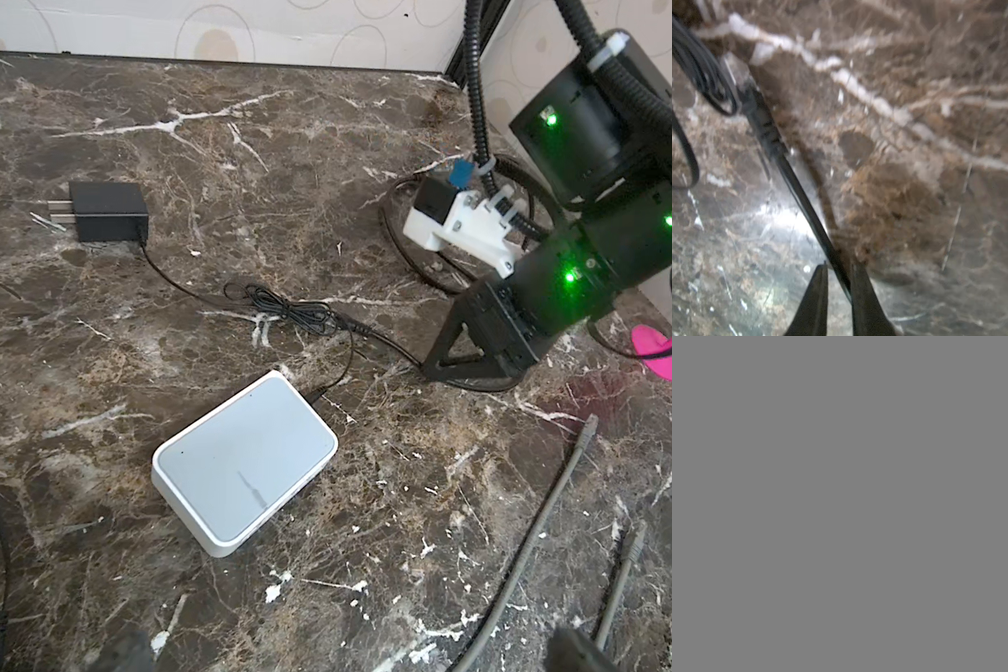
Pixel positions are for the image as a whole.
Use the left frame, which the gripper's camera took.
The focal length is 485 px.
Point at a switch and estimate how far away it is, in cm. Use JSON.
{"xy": [246, 458], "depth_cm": 29.8}
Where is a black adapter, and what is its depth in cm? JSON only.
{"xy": [107, 208], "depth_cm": 34.9}
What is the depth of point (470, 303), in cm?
33.7
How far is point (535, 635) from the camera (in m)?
0.335
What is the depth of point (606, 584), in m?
0.380
